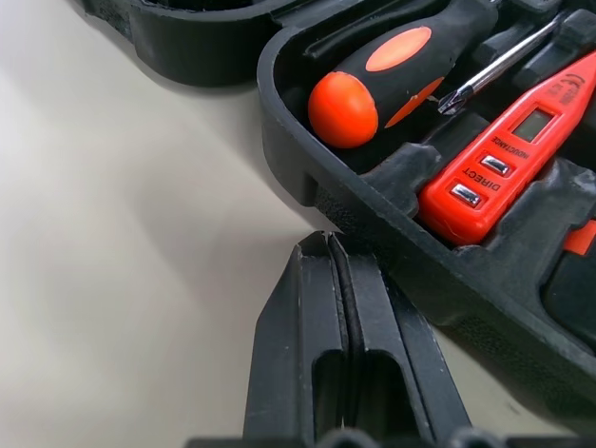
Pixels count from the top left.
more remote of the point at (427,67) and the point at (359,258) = The point at (427,67).
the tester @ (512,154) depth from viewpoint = 0.11 m.
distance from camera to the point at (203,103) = 0.13 m.
